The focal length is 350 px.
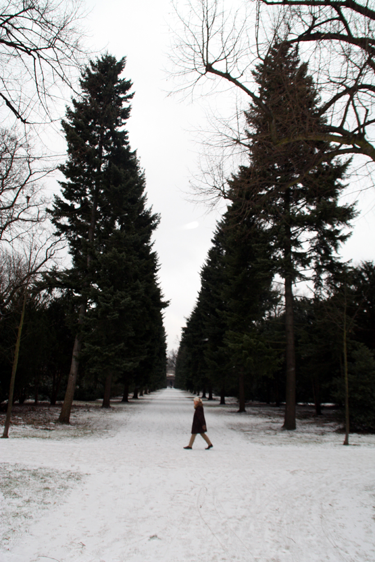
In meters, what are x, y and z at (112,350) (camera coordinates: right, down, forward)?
(-3.23, 3.00, 14.92)

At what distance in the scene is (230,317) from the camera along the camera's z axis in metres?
17.1

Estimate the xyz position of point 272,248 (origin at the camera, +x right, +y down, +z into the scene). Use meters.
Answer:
(3.58, -1.36, 14.55)

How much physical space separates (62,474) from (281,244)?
37.0ft

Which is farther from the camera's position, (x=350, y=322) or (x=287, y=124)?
(x=350, y=322)

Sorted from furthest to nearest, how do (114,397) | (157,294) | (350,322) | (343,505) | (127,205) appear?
(114,397) > (157,294) > (127,205) > (350,322) > (343,505)

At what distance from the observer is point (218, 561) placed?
11.6 ft

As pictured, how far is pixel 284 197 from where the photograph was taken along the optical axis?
14.5 meters

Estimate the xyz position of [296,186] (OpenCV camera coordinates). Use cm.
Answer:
(453, -395, 1441)

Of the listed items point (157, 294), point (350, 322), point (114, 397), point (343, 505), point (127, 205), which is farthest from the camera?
point (114, 397)

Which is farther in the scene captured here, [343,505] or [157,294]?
[157,294]

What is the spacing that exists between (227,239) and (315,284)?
5342 millimetres

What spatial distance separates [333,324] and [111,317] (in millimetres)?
9188

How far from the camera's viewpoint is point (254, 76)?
6.27 m

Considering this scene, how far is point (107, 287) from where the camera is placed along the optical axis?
48.4 feet

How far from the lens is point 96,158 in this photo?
15086 millimetres

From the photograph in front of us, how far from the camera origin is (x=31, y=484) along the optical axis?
17.7ft

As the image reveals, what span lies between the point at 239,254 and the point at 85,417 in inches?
427

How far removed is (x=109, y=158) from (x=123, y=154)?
31.9 inches

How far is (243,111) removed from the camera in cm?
600

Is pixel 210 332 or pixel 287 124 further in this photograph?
pixel 210 332

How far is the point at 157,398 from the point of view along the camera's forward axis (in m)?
41.8

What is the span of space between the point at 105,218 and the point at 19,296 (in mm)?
5398
